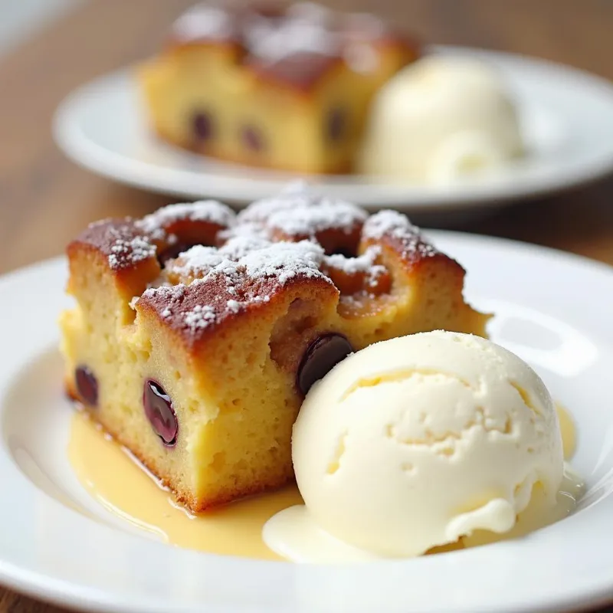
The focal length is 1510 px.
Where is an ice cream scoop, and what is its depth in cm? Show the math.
Position in the image: (425, 444)
Edges: (296, 476), (554, 414)
Size in pixels = √((554 − 296)² + (476 − 414)²) = 265 px
True size ≈ 5.2 cm
Distance = focal length × true size ÷ size in pixels = 1510 × 5.2 ÷ 265 = 29.6 cm
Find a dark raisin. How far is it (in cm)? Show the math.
Position in the image: (160, 412)
Edges: (148, 379), (172, 446)
Size in pixels = √((172 − 148)² + (446 − 379)²) = 71 px
True size ≈ 1.5 cm
Distance = focal length × true size ÷ size in pixels = 1510 × 1.5 ÷ 71 = 31.9 cm
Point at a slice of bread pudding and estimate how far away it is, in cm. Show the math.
Position in the image: (238, 328)
Edges: (70, 392), (437, 251)
Size in pixels = √((437 − 70)² + (392 − 251)²) = 393 px
True size ≈ 8.6 cm
Distance = focal length × true size ÷ size in pixels = 1510 × 8.6 ÷ 393 = 33.0 cm
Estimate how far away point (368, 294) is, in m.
0.336
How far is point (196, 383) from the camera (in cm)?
30.5
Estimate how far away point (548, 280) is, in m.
0.392
